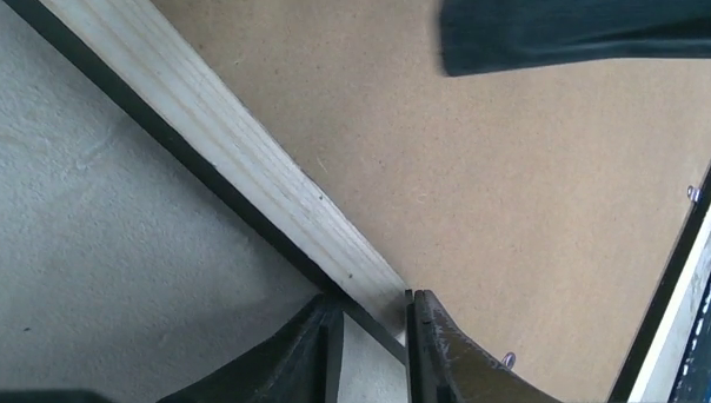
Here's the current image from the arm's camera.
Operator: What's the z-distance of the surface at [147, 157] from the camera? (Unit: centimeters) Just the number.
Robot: 12.1
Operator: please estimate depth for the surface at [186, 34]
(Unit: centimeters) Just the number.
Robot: 11.7
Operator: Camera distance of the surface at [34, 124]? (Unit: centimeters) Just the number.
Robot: 10.8
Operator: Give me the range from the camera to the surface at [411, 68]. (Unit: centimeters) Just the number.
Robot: 15.9
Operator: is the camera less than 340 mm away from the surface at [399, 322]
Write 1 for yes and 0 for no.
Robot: 1
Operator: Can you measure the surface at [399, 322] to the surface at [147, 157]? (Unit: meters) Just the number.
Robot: 0.085
